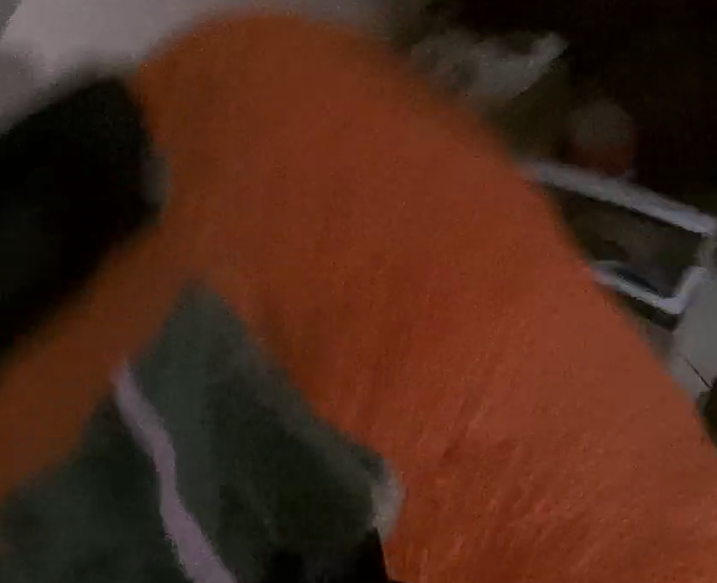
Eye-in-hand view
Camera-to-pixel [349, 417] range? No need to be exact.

~19 cm

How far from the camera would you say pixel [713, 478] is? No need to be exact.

~14 cm

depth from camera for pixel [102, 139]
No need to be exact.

~36 cm

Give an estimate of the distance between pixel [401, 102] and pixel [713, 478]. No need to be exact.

~28 cm

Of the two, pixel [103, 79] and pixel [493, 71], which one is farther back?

pixel [493, 71]

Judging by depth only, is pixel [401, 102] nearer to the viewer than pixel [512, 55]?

yes

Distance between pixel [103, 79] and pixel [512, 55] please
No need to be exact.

~44 cm

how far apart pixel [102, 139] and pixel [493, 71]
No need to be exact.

~42 cm

